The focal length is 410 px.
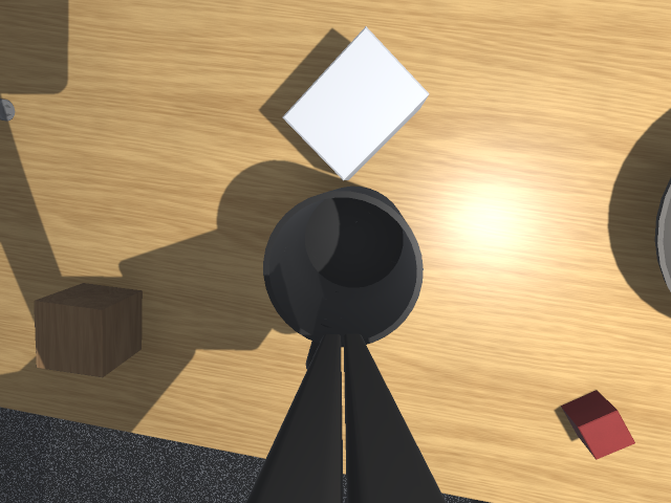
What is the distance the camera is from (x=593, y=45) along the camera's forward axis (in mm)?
267

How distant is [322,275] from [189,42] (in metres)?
0.192

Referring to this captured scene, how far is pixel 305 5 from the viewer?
0.917ft

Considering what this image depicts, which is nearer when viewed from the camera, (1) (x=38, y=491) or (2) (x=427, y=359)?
(2) (x=427, y=359)

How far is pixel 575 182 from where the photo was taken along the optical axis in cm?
28.3

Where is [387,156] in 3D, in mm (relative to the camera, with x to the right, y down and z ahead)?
(37, -68, 292)

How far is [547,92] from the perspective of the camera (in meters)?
0.274

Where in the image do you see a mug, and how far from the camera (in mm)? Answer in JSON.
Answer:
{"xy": [343, 266], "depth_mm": 305}

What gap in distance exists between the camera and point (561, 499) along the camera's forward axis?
1.069ft

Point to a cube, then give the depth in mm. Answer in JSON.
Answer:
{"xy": [598, 424], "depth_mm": 282}

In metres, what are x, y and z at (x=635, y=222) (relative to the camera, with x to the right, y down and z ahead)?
(0.208, -0.020, 0.283)

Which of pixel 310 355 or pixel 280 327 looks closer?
pixel 310 355

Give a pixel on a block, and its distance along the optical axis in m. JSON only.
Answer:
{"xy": [356, 105], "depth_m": 0.235}

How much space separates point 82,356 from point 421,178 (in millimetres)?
271

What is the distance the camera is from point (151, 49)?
295 mm

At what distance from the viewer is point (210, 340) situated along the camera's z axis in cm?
33.1

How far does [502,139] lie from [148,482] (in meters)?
1.590

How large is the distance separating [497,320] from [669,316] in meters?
0.119

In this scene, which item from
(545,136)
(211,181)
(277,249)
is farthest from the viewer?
(211,181)

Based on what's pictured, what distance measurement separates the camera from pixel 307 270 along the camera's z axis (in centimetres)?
28.7
